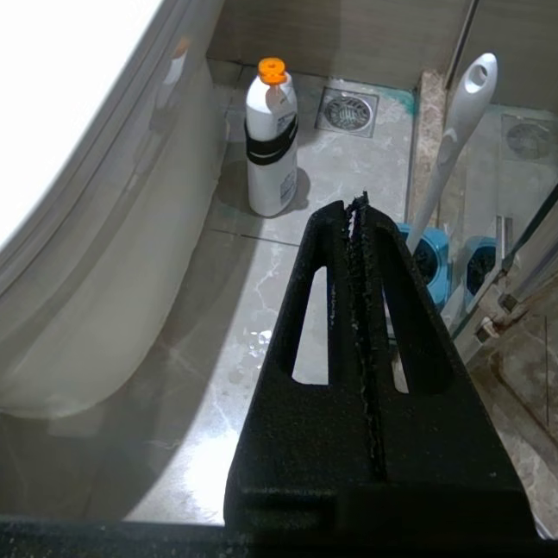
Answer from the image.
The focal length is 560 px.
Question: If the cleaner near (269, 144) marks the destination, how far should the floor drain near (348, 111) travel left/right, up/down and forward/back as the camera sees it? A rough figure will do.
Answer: left: 128 millimetres, down: 102 millimetres, back: 256 millimetres

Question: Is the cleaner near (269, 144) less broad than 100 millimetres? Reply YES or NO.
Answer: YES

